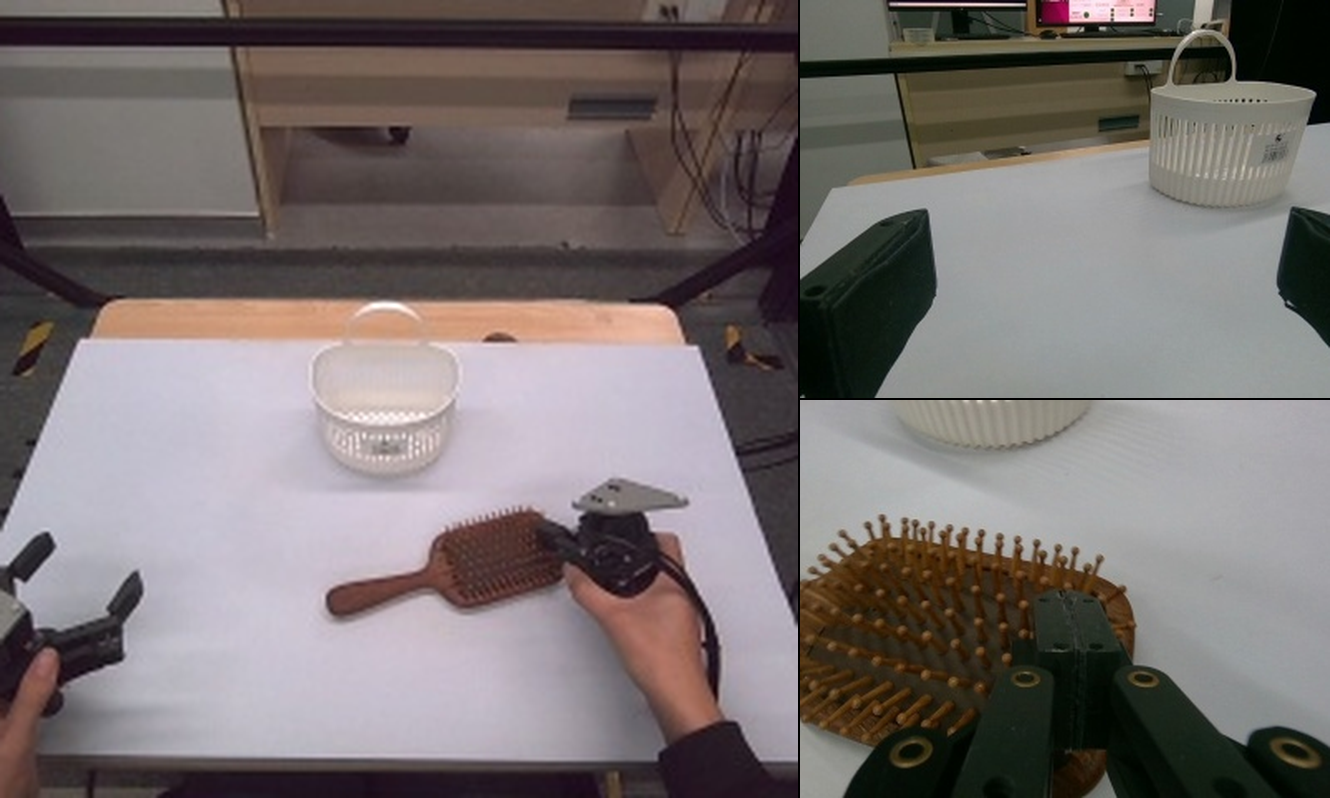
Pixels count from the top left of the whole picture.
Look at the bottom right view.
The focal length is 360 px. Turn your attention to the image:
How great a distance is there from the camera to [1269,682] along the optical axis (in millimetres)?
138

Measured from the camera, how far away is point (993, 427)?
20.3 centimetres

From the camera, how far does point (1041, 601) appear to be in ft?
0.347

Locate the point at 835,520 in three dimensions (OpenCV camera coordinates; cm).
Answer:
(-12.7, -4.4, 18.7)

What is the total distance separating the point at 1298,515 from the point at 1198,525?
49 millimetres

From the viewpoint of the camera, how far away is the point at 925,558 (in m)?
0.133

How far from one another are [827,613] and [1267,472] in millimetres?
223

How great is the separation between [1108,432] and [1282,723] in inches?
7.21

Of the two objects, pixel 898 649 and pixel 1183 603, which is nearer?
pixel 898 649

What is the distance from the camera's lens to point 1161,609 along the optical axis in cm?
15.5

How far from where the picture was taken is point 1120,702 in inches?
2.75

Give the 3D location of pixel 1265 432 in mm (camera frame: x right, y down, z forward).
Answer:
(119, -99, 224)

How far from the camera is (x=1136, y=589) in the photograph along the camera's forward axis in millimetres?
161

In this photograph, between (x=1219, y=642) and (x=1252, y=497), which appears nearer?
(x=1219, y=642)

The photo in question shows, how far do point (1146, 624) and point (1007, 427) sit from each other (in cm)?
13.8

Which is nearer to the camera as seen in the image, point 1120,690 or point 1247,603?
point 1120,690

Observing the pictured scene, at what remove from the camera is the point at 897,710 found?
0.320ft
